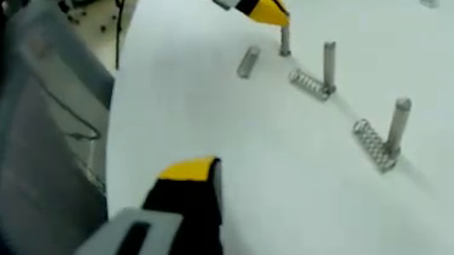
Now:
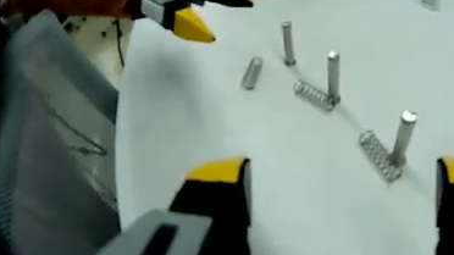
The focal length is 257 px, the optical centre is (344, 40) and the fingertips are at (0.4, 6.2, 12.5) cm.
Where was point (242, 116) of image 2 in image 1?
[236, 104]
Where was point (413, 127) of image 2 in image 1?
[407, 115]
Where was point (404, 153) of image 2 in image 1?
[399, 142]
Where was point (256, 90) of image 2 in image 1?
[251, 79]
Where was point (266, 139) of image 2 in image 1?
[259, 127]
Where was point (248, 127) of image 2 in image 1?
[241, 115]
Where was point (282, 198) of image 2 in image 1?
[272, 186]
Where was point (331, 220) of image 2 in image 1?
[321, 208]
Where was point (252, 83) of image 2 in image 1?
[247, 71]
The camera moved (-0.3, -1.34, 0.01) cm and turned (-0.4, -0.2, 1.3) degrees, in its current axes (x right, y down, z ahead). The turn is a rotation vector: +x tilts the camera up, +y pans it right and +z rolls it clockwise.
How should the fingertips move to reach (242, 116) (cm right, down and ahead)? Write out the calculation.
Same point in image 1: (236, 104)
Lens distortion: too large to triangulate
Depth by eye: about 24.3 cm
Right of the camera: about -10.6 cm
Down from the camera: about 7.9 cm
Offset = (right, down, depth) - fingertips = (-10.6, 7.9, 24.3) - (0.4, 6.2, 12.5) = (-11.0, 1.7, 11.8) cm
Would the fingertips close on that exact spot? no
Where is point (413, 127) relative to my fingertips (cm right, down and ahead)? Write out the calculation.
Same point in image 1: (407, 115)
Lens distortion: too large to triangulate
Depth by eye: about 17.9 cm
Right of the camera: about 5.1 cm
Down from the camera: about 6.5 cm
Offset = (right, down, depth) - fingertips = (5.1, 6.5, 17.9) - (0.4, 6.2, 12.5) = (4.7, 0.3, 5.4) cm
Would the fingertips close on that exact spot? no
